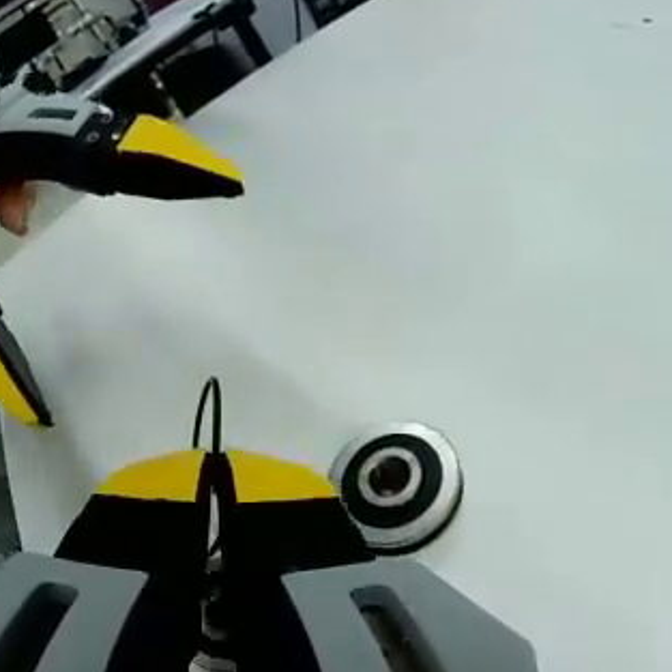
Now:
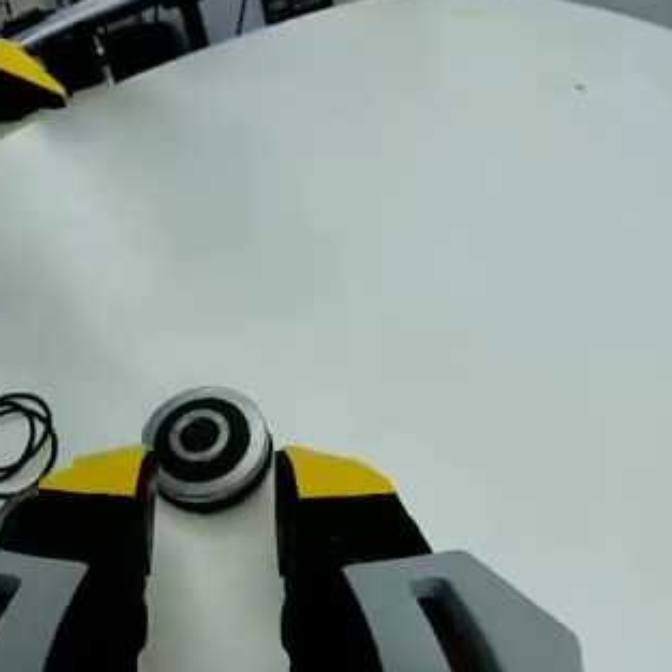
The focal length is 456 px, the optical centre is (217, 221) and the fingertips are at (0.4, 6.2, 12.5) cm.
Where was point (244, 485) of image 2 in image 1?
[440, 522]
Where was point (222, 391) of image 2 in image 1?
[405, 424]
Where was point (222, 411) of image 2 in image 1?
[409, 447]
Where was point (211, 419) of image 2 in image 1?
[399, 457]
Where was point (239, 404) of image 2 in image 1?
[425, 436]
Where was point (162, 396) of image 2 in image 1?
[342, 435]
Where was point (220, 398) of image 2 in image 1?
[404, 432]
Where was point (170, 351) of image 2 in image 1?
[337, 375]
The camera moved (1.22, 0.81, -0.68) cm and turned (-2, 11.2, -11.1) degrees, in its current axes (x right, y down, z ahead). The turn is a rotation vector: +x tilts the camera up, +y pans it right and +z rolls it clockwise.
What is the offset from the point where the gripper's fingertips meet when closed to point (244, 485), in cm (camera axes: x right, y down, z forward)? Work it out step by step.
In image 1: (440, 522)
Lens distortion: too large to triangulate
Estimated depth ≈ 12.1 cm
Right of the camera ≈ 0.8 cm
Down from the camera ≈ 8.0 cm
From the fingertips = (right, down, depth) − fingertips = (0.8, 8.0, 12.1) − (0.4, 6.2, 12.5) = (0.4, 1.8, -0.4) cm
If I closed now, would that point be between the fingertips? maybe
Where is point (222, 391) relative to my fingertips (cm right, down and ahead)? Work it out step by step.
In image 1: (405, 424)
Lens distortion: too large to triangulate
Estimated depth ≈ 14.2 cm
Right of the camera ≈ 0.2 cm
Down from the camera ≈ 5.6 cm
From the fingertips = (right, down, depth) − fingertips = (0.2, 5.6, 14.2) − (0.4, 6.2, 12.5) = (-0.2, -0.6, 1.7) cm
If I closed now, would that point be between the fingertips? no
